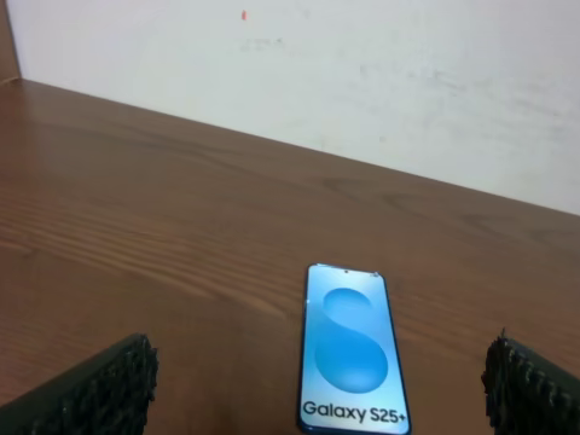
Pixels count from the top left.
Prompt: Is the phone at pixel (352, 402) still farther away than 8 cm along the line the tool tip is pointing? (Y/N)
Response: Y

Prompt: quick check: the phone at pixel (352, 402) left or right of the tool tip
Response: right

